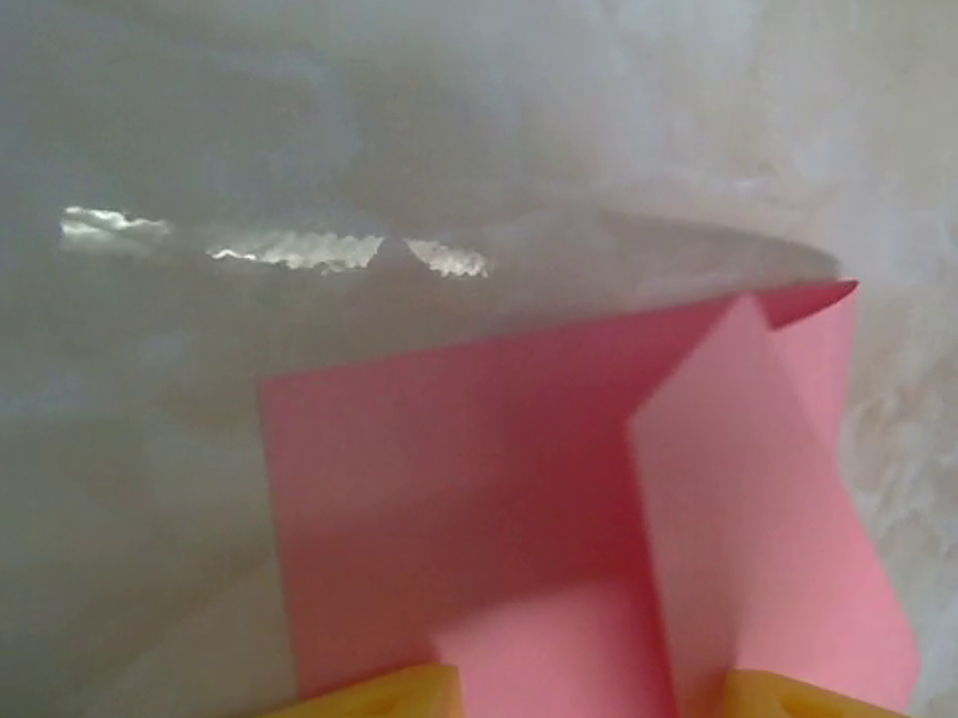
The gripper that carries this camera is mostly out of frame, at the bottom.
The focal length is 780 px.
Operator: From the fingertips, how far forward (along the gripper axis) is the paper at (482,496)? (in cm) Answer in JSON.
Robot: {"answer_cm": 0.5}
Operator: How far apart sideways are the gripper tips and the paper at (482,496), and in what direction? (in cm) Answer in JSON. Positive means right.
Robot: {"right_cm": -1.2}
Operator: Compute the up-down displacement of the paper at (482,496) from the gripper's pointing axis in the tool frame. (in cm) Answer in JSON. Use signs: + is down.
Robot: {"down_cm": -2.6}
